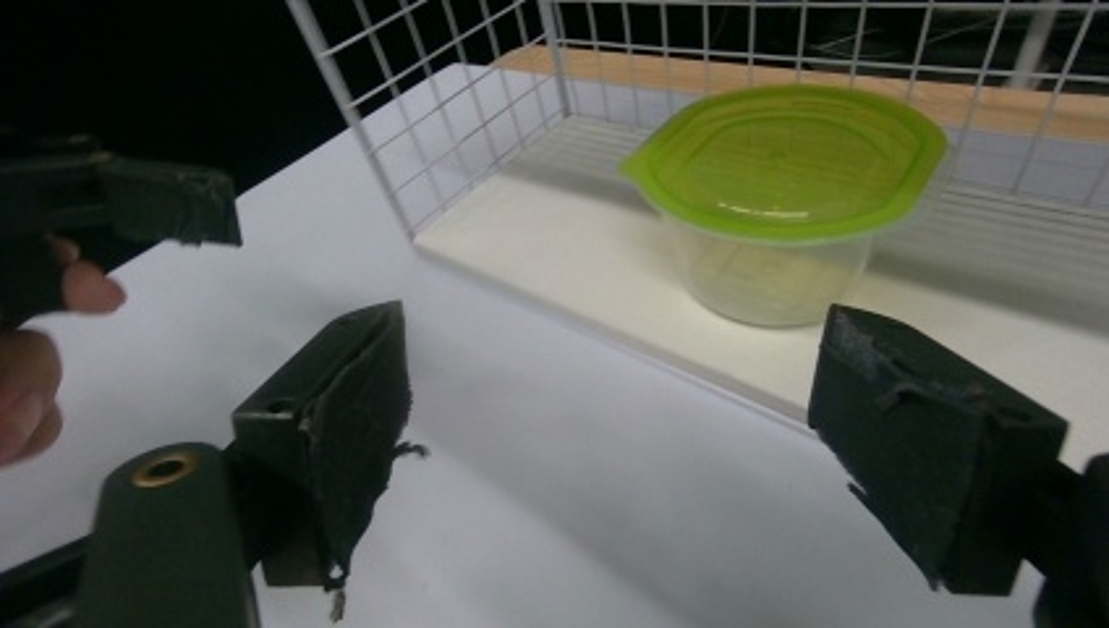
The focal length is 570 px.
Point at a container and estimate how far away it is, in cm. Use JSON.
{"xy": [788, 168], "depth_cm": 21.3}
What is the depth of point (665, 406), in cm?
23.6
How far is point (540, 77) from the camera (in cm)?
49.6
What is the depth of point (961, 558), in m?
0.068
